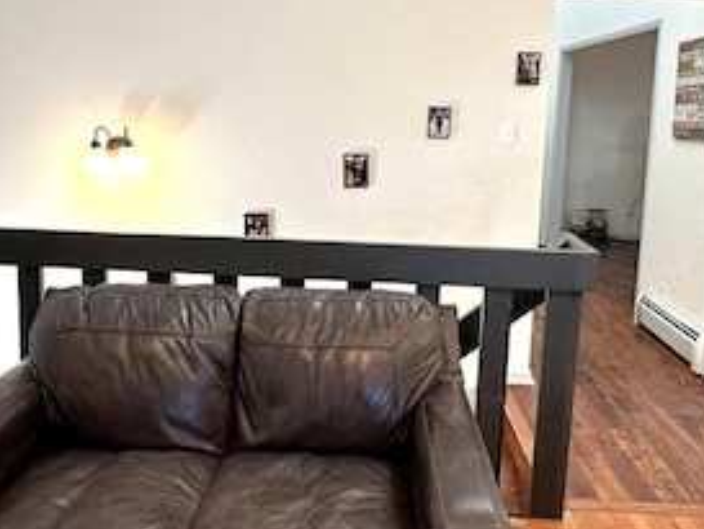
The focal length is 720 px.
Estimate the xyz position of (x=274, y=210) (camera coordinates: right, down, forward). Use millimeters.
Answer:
(-394, -285, 3607)

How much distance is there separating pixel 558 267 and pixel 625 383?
195cm

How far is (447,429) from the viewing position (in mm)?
1795

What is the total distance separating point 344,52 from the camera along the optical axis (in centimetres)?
340

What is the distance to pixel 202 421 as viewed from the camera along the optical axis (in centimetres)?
201

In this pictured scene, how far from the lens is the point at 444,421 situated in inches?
72.2

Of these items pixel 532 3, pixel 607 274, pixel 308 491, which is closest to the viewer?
pixel 308 491

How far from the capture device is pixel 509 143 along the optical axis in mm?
3481

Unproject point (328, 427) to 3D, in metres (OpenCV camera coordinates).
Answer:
(-0.07, 0.43, 2.00)

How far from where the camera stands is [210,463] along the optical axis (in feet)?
6.43

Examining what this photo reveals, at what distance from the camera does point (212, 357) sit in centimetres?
202

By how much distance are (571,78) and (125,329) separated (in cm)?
692

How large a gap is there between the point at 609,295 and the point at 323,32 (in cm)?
351

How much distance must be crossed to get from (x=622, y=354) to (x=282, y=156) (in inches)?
92.0

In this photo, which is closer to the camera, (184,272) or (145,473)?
(145,473)

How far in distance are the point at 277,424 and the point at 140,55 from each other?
7.13 ft

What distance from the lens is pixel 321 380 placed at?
199 cm

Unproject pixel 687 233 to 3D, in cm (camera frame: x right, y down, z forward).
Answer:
(193, -20, 427)

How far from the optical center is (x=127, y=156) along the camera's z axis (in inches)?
134

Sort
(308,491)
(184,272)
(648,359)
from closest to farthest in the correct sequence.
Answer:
1. (308,491)
2. (184,272)
3. (648,359)

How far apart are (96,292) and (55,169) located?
174 centimetres

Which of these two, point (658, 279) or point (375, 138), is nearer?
point (375, 138)
